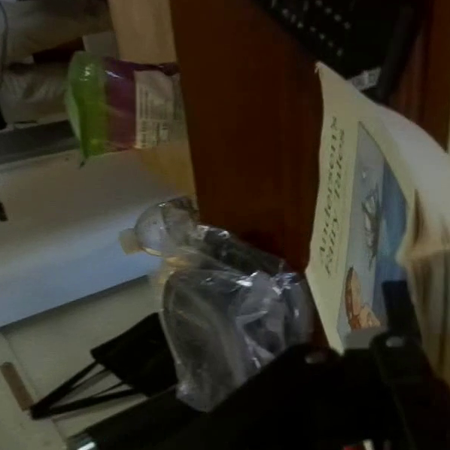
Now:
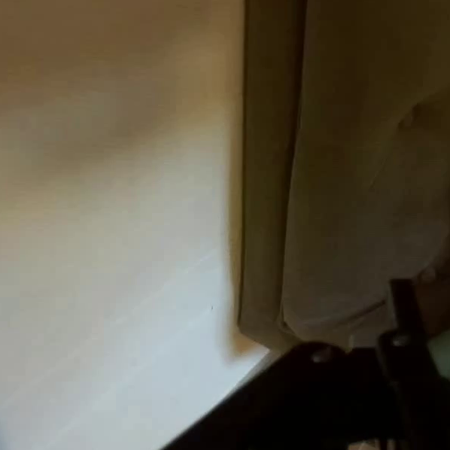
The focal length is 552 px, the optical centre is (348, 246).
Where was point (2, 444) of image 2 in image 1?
hidden
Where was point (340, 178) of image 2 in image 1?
out of view
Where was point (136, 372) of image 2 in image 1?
out of view
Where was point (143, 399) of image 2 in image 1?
out of view
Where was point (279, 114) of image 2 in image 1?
out of view
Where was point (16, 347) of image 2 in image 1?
hidden
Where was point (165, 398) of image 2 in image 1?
out of view
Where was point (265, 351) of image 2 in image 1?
out of view
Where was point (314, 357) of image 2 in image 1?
on the gripper
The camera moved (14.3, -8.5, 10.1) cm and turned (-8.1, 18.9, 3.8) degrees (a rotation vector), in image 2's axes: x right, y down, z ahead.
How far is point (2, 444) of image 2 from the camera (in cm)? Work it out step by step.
Match in image 1: hidden, so can't triangulate
Depth ≈ 45.5 cm
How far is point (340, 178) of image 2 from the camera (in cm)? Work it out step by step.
Match in image 1: out of view, so can't triangulate
Depth ≈ 50.0 cm
